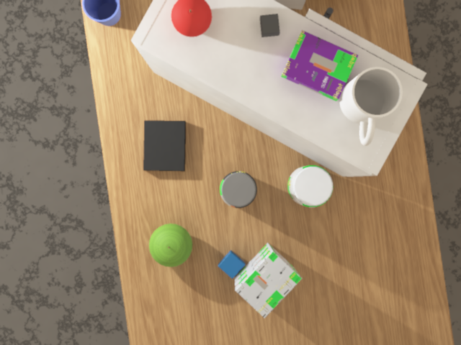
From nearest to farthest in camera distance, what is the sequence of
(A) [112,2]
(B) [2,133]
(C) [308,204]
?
(C) [308,204] < (A) [112,2] < (B) [2,133]

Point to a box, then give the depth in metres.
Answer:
[319,65], 1.049 metres

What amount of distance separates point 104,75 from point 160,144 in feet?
0.56

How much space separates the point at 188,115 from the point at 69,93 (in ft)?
2.61

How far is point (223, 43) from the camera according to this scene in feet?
3.54

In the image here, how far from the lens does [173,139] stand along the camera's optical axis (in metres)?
1.33

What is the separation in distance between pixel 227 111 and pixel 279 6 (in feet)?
0.93

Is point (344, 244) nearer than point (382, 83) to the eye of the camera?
No

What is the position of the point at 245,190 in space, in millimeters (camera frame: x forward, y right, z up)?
(1201, 25, -31)

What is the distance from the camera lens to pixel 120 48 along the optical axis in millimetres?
1351

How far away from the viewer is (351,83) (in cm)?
99.5

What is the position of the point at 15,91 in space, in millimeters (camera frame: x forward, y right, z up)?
(2037, -615, 232)

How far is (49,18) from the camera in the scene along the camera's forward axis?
2040 millimetres

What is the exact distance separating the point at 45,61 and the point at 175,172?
2.860 ft

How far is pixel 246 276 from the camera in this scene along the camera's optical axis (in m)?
1.21

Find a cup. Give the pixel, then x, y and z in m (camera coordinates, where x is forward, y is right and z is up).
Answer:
(102, 11), at (1.347, -0.242, 0.306)

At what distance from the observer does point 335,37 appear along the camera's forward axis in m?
1.08

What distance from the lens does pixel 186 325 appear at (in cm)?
134.4

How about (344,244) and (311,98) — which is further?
(344,244)
